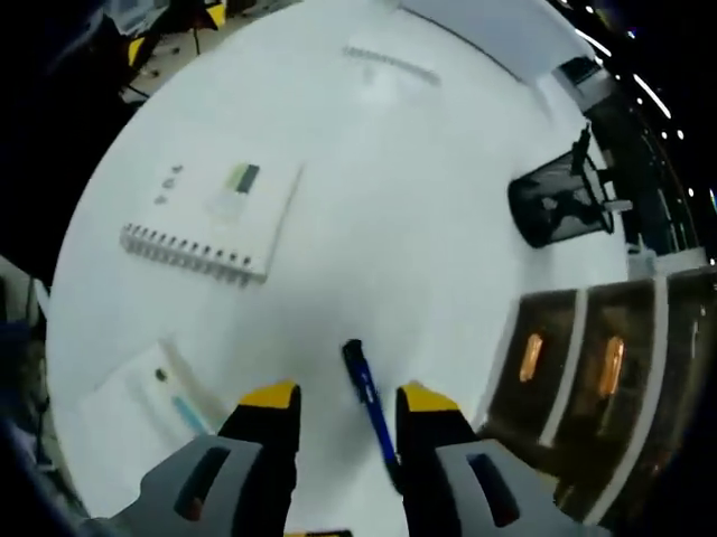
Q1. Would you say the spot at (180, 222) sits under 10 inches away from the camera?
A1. Yes

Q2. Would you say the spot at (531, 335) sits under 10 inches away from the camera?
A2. Yes

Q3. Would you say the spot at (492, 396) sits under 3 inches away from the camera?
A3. No

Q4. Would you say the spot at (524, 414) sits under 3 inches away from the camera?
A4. No

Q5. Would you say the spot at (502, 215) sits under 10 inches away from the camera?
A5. Yes

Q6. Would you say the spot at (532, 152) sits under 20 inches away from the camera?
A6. Yes

